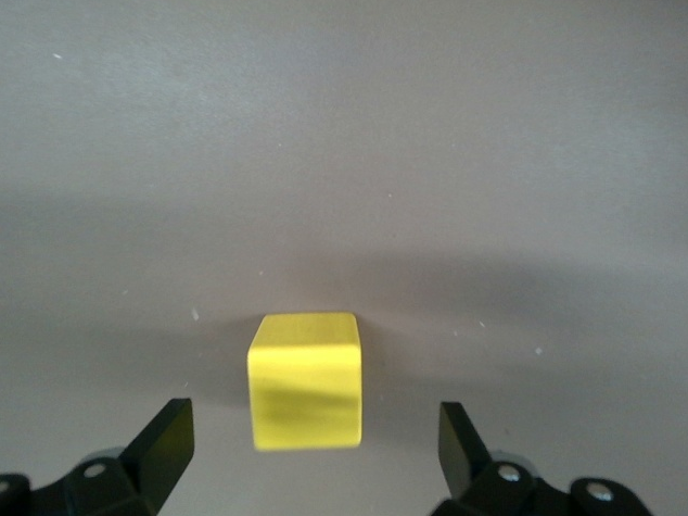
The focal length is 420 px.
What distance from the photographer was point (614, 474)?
246 mm

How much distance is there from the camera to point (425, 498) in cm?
24.9

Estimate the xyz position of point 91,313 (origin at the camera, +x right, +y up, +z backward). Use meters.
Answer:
(-0.137, -0.030, -0.227)

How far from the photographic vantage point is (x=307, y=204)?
0.216 metres

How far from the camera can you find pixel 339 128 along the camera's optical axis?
0.683ft

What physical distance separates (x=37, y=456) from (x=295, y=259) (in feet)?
0.636

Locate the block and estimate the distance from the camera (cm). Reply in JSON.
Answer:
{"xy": [304, 379], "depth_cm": 18.2}

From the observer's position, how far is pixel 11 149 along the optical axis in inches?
8.29

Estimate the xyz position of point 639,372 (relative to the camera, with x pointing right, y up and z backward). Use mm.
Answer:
(167, -64, -233)

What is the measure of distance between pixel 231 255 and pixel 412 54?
0.135 m

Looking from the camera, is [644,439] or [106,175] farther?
[644,439]

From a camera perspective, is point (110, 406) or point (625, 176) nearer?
point (625, 176)

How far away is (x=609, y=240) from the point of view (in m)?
0.219

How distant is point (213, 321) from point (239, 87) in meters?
0.121

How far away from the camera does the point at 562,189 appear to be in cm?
21.4

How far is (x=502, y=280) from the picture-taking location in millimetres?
223

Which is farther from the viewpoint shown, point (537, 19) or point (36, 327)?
point (36, 327)

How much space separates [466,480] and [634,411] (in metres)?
0.184
